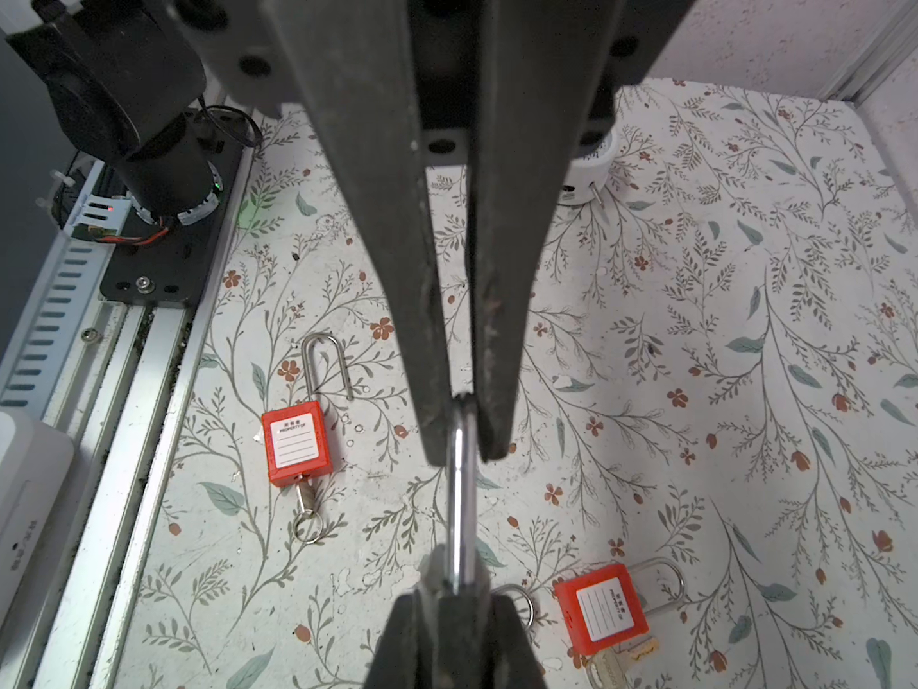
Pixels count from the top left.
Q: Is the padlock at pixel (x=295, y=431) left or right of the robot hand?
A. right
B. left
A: B. left
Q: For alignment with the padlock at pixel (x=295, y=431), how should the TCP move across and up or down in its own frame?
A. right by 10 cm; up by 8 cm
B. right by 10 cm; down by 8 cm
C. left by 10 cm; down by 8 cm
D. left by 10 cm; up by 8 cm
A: C. left by 10 cm; down by 8 cm
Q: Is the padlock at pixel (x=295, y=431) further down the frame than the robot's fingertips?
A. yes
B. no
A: B. no
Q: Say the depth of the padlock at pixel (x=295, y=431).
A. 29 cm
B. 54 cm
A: A. 29 cm
